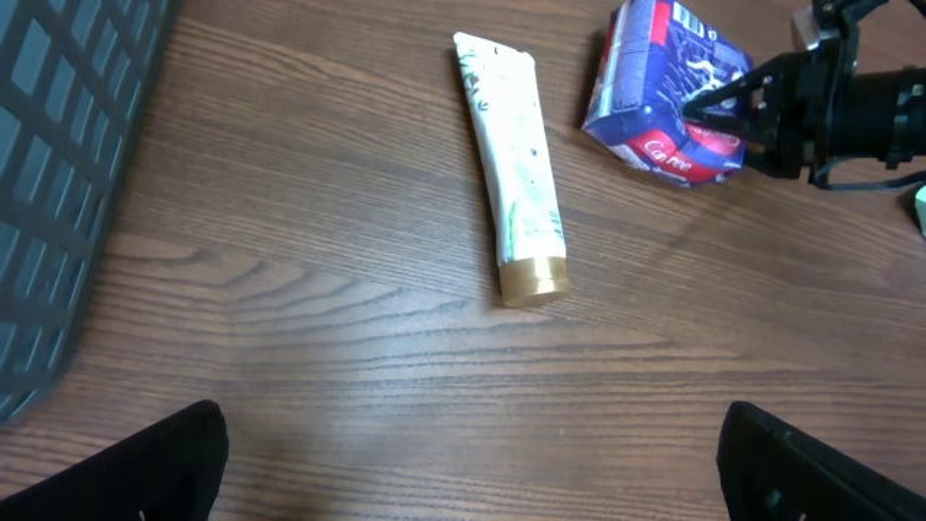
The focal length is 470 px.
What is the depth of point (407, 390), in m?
0.320
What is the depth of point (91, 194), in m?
0.252
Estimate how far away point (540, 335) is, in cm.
35.2
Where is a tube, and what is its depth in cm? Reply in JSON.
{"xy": [497, 67], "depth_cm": 35.7}
